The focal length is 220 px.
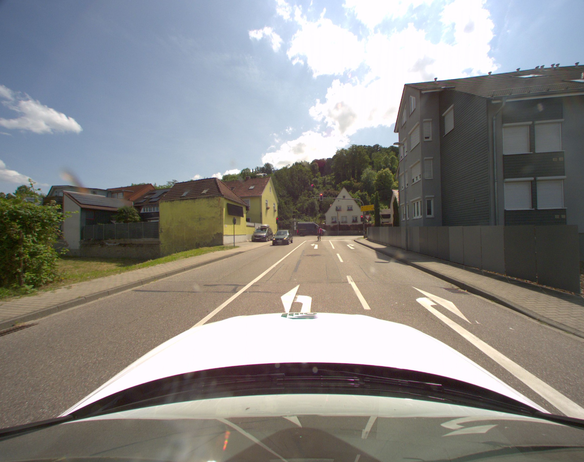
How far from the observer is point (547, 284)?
511cm

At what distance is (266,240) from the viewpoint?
25.2 meters

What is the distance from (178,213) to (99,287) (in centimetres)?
1838

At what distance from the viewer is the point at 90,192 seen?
127 feet

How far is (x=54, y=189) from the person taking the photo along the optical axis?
38.0m

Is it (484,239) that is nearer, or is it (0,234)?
(0,234)

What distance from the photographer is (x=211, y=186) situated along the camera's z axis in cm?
2258

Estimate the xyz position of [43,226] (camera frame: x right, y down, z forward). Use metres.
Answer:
(-6.75, -0.08, 5.83)

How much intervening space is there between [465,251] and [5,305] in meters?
12.5

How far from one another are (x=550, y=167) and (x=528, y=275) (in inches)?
337

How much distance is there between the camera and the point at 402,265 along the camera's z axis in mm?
9081

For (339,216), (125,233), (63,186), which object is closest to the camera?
(125,233)

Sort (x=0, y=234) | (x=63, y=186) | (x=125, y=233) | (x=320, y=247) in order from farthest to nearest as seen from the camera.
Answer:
(x=63, y=186)
(x=125, y=233)
(x=320, y=247)
(x=0, y=234)

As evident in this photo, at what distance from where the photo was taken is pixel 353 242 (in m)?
23.6

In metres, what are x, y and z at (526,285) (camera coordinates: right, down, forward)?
(5.59, 1.34, 5.31)

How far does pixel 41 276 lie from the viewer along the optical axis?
5.49 meters

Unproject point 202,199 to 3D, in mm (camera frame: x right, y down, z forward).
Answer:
(-9111, -2909, 21246)

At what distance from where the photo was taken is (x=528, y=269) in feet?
18.3

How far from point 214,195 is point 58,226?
15.1 m

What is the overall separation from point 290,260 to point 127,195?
4373 cm

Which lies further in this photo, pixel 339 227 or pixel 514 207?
pixel 339 227

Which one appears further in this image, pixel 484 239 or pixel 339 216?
pixel 339 216

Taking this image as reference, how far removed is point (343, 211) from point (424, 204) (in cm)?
4010
